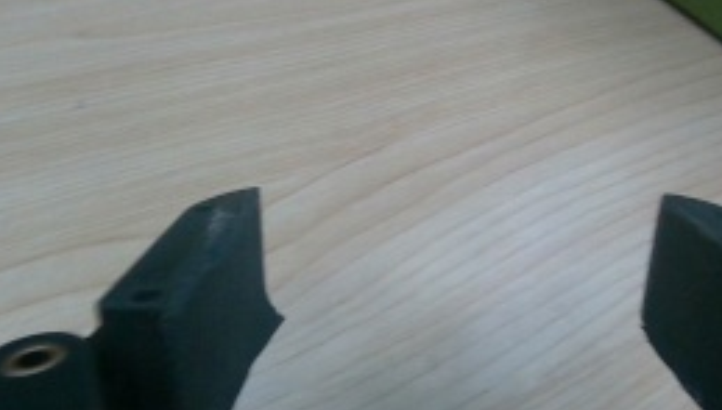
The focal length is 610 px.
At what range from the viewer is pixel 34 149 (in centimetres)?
18.9

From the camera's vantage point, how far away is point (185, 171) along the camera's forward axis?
18.4 cm

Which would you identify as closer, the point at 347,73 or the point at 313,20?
the point at 347,73

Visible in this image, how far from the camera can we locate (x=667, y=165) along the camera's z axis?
0.190 m

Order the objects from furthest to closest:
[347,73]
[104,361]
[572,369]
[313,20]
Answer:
[313,20] > [347,73] > [572,369] > [104,361]

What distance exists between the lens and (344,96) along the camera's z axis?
0.684 feet

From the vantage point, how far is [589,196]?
0.592 ft

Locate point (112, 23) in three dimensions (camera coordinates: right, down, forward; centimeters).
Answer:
(-9.2, -6.7, 23.2)

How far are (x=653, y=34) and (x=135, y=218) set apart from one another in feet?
0.674

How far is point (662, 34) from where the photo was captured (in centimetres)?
23.8

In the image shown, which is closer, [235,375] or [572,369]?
[235,375]

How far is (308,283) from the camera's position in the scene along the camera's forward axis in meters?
0.160

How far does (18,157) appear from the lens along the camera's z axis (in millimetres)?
187

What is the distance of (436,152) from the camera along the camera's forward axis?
0.192 meters

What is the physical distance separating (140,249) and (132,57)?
8.6 cm

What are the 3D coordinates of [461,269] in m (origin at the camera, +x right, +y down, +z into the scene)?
(0.027, 0.017, 0.163)

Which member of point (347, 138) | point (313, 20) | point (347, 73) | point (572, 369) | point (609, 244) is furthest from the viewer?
point (313, 20)

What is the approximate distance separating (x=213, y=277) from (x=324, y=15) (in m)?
0.179

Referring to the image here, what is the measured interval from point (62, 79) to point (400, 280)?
136mm

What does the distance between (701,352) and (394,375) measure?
74mm

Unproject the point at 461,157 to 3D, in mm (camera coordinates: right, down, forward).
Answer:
(32, -15, 191)

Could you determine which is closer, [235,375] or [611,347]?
[235,375]

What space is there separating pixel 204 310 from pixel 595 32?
212mm
